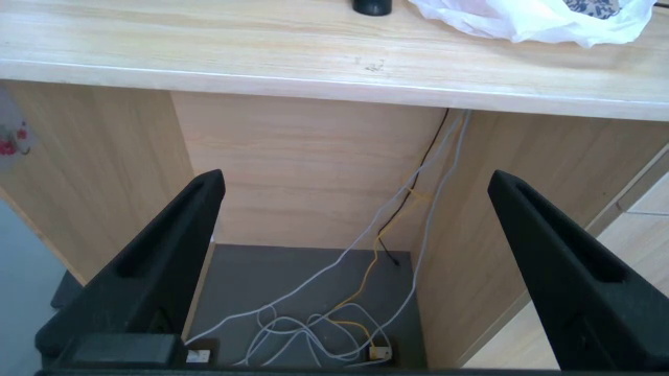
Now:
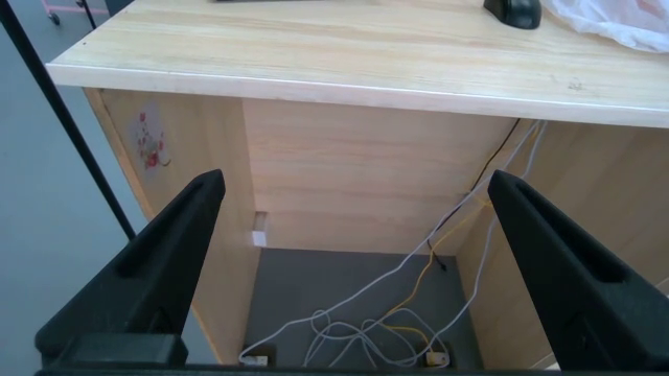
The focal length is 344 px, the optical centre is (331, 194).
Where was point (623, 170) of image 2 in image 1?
[525, 160]
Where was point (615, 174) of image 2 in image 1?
[520, 165]
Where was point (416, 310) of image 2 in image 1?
[363, 305]
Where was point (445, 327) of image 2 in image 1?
[391, 322]
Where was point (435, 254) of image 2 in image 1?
[386, 249]
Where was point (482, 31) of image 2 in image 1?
[313, 17]
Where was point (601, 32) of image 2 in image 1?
[441, 18]
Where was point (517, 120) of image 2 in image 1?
[447, 111]
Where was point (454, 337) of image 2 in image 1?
[399, 332]
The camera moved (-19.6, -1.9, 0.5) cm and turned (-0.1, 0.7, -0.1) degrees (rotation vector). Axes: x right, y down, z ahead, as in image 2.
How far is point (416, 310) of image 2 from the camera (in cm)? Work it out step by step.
Same point in image 1: (363, 305)
Lens distortion: small
Without the rotation = (363, 305) rotated by (0.1, -0.7, 0.1) degrees = (359, 304)
Disparity in x = 359 - 416 = -57 px
Pixels from centre = 359 - 331 = 28 px
Depth = (focal length × move right - pixels from centre × move ahead) / disparity = (344 × (-19.6) - 28 × 0.5) / (-57) = (-6742.4 - 14) / (-57) = -6756.4 / (-57) = 118.5 cm
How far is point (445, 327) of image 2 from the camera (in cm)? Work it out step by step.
Same point in image 1: (391, 322)
Lens distortion: small
Without the rotation = (391, 322) rotated by (0.1, -0.7, 0.1) degrees = (386, 321)
Disparity in x = 386 - 445 = -59 px
Pixels from centre = 386 - 331 = 55 px
Depth = (focal length × move right - pixels from centre × move ahead) / disparity = (344 × (-19.6) - 55 × 0.5) / (-59) = (-6742.4 - 27.5) / (-59) = -6769.9 / (-59) = 114.7 cm
